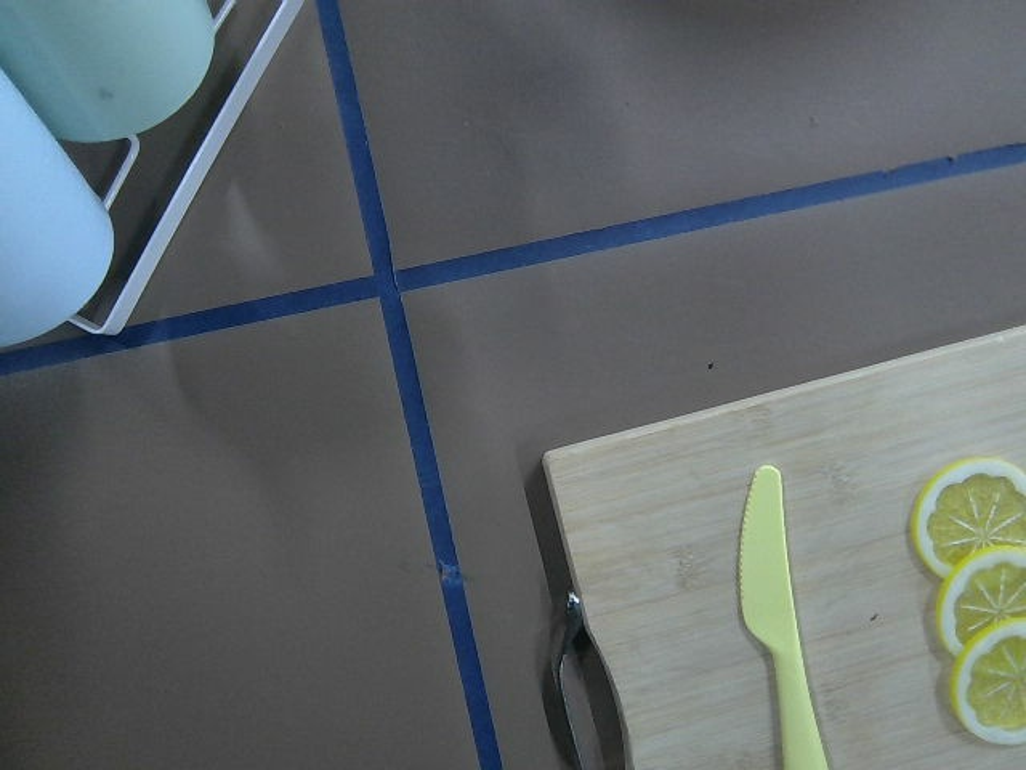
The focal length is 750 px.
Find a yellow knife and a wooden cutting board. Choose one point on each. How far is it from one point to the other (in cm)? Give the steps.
Yellow knife: pixel (763, 576), depth ≈ 32.8 cm
Wooden cutting board: pixel (650, 498), depth ≈ 32.8 cm
Difference in the image plane ≈ 6.1 cm
Depth difference = 32.8 − 32.8 = 0.0 cm
Distance = √(difference in the image plane² + depth difference²) = √(6.1² + 0.0²) = 6.1 cm
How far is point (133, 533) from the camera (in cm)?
33.4
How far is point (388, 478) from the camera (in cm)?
33.8
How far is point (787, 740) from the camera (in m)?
0.33
